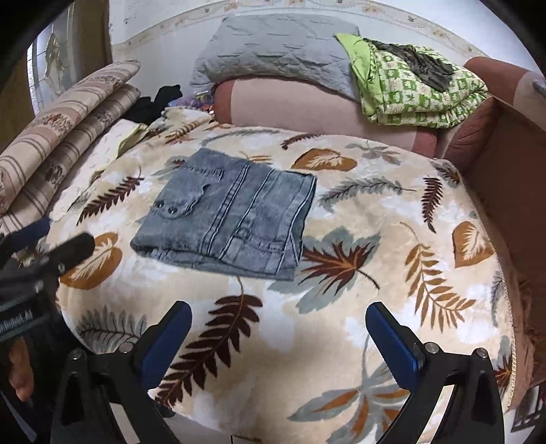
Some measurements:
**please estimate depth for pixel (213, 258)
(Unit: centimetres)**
24.6

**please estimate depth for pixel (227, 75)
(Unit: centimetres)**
54.4

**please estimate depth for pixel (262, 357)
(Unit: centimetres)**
19.3

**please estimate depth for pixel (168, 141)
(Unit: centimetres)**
51.0

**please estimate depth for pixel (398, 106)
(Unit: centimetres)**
40.0

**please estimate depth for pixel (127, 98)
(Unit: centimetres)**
50.3

